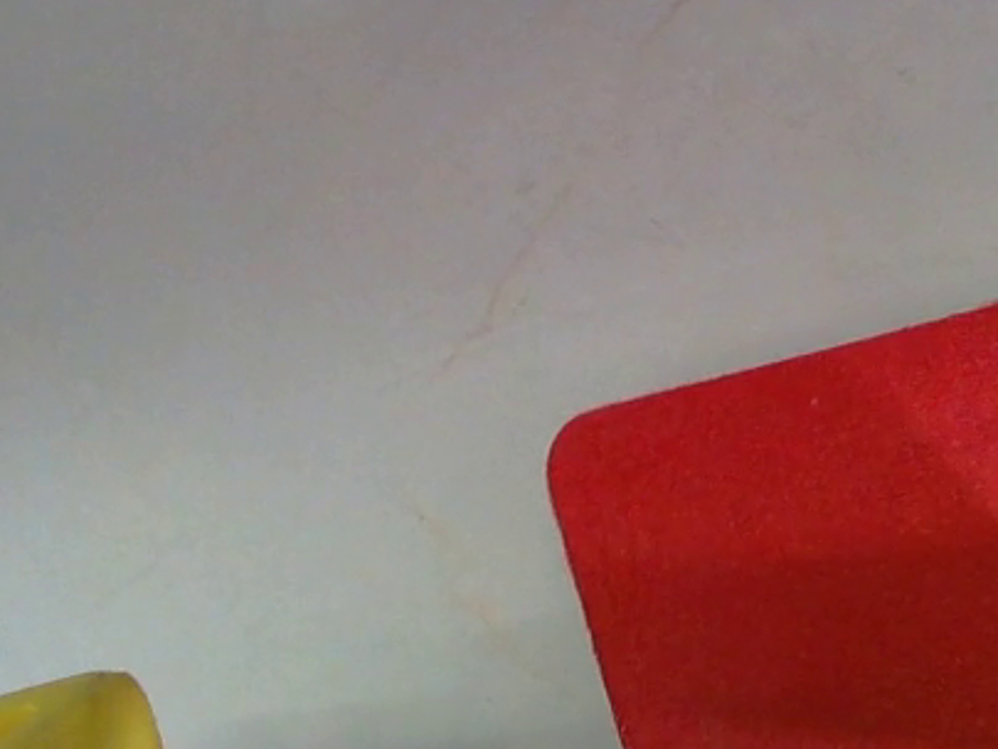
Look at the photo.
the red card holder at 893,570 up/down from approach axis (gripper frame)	0.3 inches up
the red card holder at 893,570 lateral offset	1.1 inches to the right
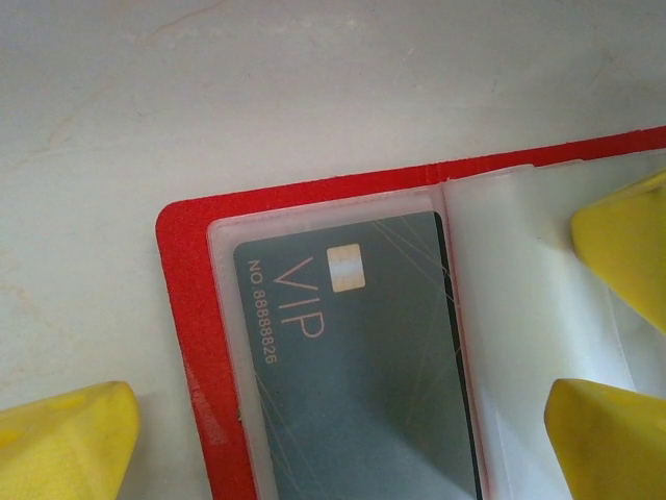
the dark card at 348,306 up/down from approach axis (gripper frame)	0.6 inches up
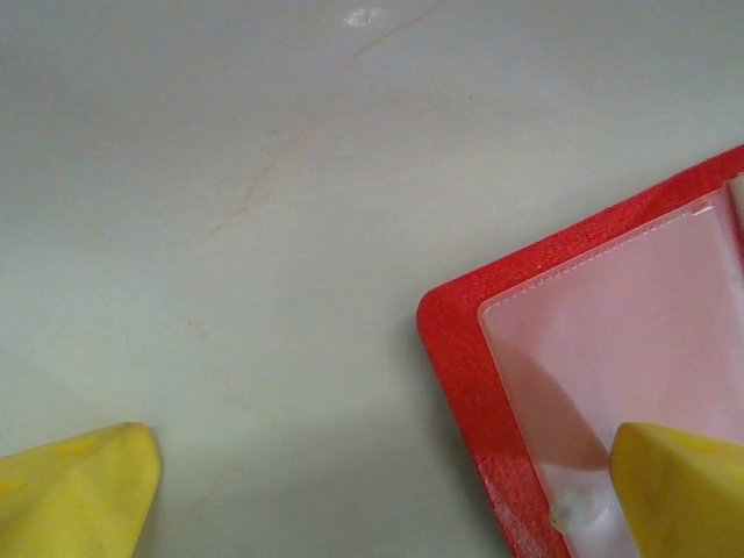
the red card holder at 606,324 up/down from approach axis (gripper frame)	0.8 inches up
